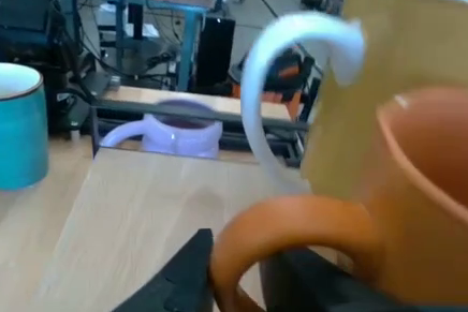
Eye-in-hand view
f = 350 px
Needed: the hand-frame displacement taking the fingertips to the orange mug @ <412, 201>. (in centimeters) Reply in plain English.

The orange mug @ <412, 201> is 3.0 centimetres right, 3.1 centimetres up and 3.5 centimetres back.

